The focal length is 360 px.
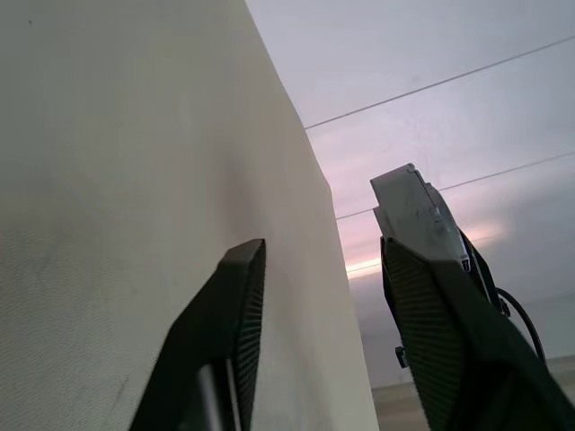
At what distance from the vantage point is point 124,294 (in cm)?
14.9

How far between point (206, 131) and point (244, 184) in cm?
6.7

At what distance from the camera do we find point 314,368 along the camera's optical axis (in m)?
0.371

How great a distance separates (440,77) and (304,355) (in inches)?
26.04

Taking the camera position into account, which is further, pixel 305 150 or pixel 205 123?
pixel 305 150

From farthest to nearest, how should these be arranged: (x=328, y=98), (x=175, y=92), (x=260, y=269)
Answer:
1. (x=328, y=98)
2. (x=175, y=92)
3. (x=260, y=269)

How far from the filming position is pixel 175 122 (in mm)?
243

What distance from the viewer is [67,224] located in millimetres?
133

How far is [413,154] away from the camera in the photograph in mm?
892

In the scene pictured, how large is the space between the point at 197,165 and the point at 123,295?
0.128 m

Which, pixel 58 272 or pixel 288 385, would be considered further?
pixel 288 385

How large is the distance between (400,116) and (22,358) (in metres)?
0.833

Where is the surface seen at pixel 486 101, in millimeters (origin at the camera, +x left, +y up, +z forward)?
(-444, 264, 782)

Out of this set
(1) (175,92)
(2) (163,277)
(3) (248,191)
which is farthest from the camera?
(3) (248,191)

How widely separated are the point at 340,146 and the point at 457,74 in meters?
0.295

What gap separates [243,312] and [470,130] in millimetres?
913

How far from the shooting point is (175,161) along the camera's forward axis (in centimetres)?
22.7

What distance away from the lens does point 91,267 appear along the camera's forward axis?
0.137 meters

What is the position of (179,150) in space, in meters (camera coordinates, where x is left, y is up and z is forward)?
(0.074, 0.046, 0.235)

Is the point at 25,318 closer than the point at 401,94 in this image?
Yes

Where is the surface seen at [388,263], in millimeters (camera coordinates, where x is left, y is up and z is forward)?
(-29, -13, 103)

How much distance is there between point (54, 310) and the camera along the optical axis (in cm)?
11.8

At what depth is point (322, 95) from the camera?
76.0cm
